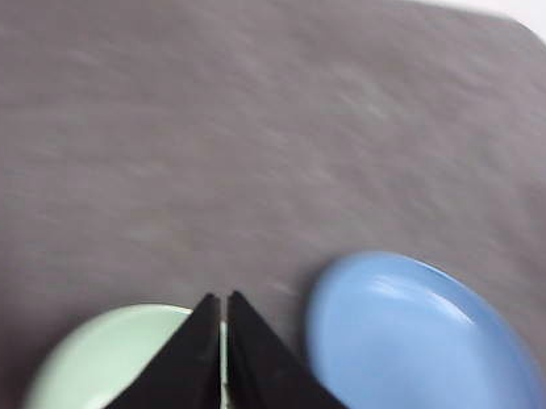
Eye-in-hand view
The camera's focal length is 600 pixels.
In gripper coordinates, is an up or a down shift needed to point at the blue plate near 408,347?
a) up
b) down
b
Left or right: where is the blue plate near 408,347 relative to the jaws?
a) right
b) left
a
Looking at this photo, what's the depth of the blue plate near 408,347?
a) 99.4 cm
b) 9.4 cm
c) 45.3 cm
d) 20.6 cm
c
